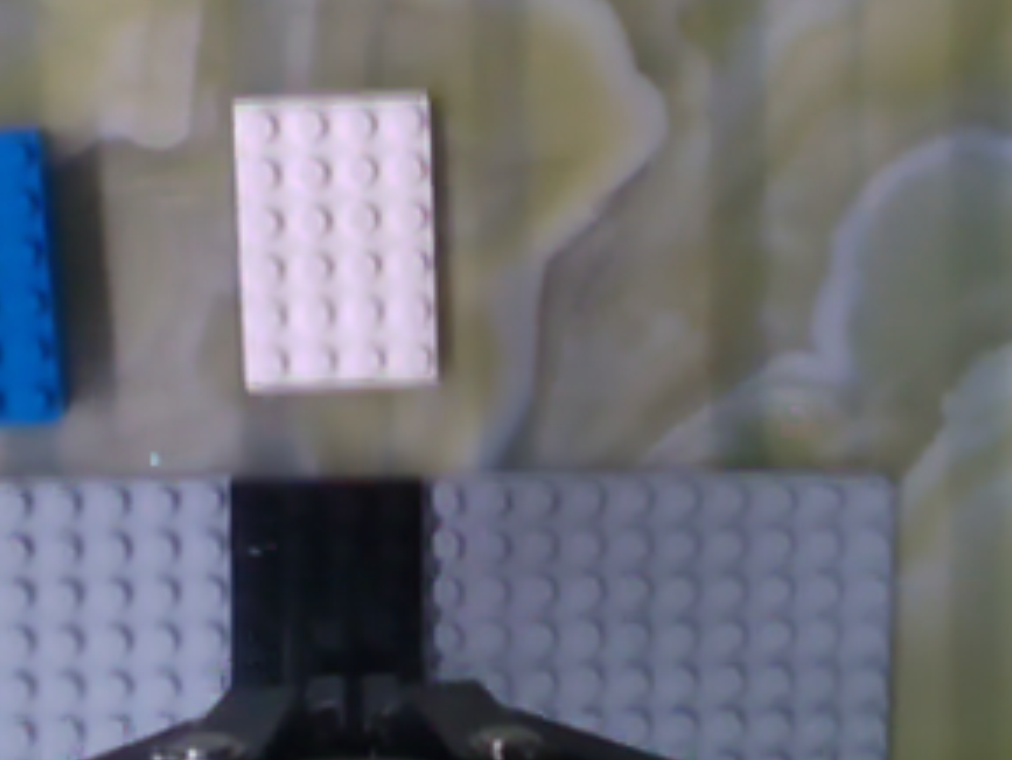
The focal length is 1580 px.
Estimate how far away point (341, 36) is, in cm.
26.0
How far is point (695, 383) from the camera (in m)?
0.268
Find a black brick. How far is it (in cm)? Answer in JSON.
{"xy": [327, 579], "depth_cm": 26.5}
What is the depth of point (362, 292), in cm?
26.2
